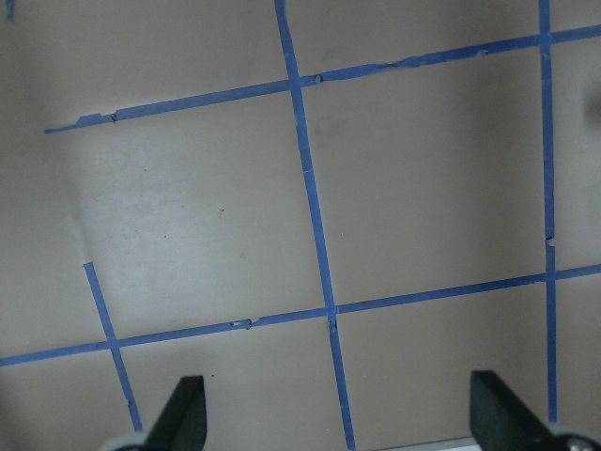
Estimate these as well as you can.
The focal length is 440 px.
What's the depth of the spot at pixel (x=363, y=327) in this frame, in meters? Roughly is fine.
0.49 m
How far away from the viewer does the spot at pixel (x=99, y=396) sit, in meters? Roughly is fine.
0.51 m
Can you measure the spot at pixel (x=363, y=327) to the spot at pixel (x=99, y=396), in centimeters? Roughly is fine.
32 cm
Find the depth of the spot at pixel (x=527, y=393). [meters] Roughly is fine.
0.51 m
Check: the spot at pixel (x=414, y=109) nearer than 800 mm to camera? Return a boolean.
true
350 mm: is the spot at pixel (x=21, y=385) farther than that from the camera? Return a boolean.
true
